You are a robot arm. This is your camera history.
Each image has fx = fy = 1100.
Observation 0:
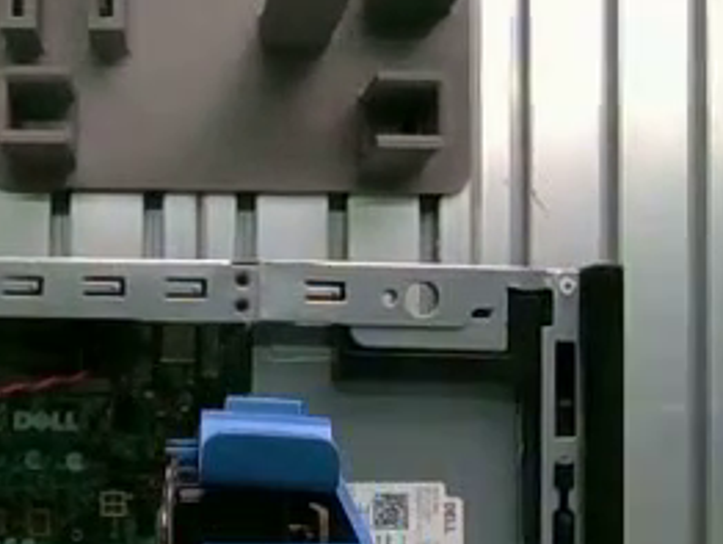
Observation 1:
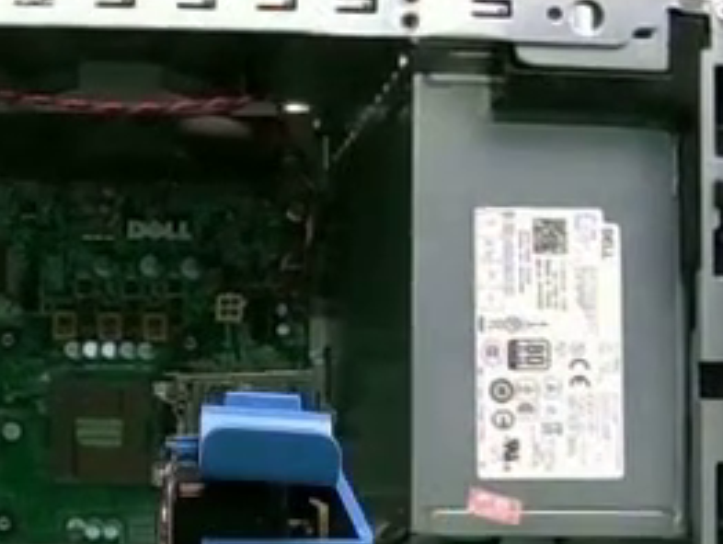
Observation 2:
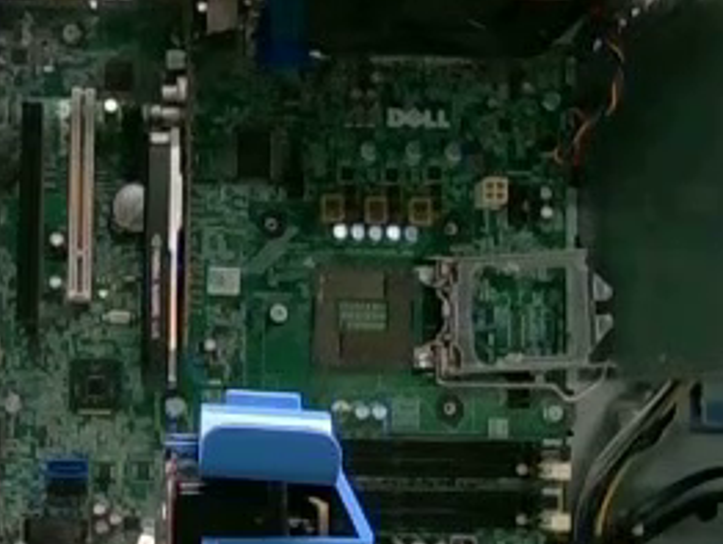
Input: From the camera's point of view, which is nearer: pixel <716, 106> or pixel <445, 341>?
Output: pixel <716, 106>
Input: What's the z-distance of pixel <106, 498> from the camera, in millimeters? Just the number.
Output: 427
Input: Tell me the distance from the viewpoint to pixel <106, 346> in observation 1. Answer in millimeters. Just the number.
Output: 429
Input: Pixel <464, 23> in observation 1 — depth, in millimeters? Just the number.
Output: 316
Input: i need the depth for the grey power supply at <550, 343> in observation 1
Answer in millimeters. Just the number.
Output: 325
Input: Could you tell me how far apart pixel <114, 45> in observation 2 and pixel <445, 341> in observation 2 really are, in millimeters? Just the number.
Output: 184
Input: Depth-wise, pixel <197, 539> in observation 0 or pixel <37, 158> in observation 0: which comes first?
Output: pixel <197, 539> in observation 0
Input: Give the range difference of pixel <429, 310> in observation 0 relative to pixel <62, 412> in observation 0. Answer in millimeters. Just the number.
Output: -124
